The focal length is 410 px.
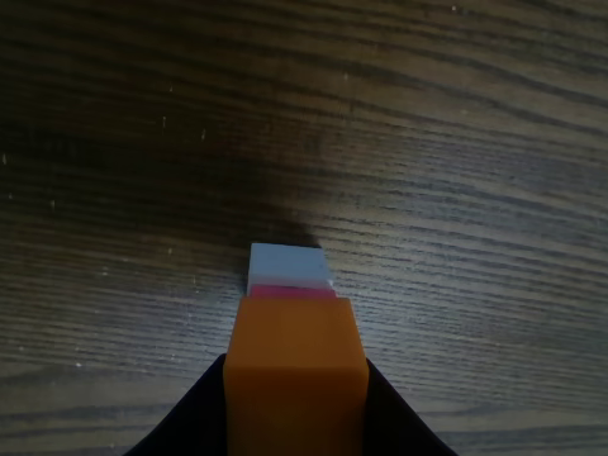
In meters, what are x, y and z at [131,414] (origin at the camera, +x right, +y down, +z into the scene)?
(-0.071, 0.077, 0.164)

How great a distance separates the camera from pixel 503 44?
0.13 m

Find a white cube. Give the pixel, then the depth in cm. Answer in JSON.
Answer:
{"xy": [288, 265], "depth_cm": 13.3}

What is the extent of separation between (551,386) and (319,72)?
0.16m

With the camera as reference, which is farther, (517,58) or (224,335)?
(224,335)

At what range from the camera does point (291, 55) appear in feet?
0.42

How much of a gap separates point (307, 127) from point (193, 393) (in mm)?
90

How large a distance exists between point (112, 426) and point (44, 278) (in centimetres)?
6.9

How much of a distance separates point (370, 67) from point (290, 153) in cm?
3.7

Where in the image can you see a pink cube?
[291, 290]

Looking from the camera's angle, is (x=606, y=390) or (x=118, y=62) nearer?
(x=118, y=62)

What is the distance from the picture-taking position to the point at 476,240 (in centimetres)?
15.4

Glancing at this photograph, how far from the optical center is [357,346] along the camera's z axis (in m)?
0.09

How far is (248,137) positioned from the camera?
0.442 feet

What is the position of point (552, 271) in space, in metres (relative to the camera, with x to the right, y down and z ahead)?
(0.096, 0.017, 0.161)

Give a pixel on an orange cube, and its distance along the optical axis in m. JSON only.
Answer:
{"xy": [297, 367], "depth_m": 0.078}

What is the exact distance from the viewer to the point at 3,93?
123mm

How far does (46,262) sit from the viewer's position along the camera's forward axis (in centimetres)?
14.1

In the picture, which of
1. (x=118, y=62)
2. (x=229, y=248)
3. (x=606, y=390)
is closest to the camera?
(x=118, y=62)

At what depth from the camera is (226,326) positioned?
156 mm
